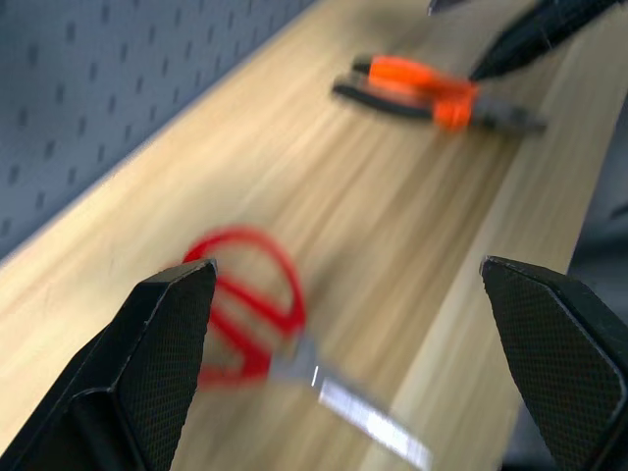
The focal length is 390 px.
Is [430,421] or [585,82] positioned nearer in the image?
[430,421]

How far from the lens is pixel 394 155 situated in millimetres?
279

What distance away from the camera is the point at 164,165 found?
281mm

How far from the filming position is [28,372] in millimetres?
202

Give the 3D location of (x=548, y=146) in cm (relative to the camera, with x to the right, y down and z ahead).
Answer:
(17.2, -6.7, 27.9)

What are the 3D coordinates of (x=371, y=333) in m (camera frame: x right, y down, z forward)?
(0.032, 0.052, 0.210)

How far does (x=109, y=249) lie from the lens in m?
0.24

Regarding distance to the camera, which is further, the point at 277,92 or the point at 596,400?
the point at 277,92

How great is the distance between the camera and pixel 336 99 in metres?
0.32

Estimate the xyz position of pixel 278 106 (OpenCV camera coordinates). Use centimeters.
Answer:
(-2.7, -10.6, 31.2)

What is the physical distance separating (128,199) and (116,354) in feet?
0.75

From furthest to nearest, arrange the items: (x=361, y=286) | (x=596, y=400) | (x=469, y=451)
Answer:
(x=361, y=286)
(x=469, y=451)
(x=596, y=400)

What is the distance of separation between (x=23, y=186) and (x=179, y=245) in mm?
109

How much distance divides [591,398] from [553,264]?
0.637 feet

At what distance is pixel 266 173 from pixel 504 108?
178mm

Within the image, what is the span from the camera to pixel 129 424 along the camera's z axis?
6.0 centimetres

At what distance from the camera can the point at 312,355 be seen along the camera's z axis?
20.4cm

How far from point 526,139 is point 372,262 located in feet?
0.52

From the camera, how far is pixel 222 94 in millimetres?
322

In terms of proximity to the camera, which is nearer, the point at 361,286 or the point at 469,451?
the point at 469,451

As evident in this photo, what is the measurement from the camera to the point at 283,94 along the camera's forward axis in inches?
12.59

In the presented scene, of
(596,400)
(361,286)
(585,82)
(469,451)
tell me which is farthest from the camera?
(585,82)

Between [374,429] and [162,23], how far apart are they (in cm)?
29.8
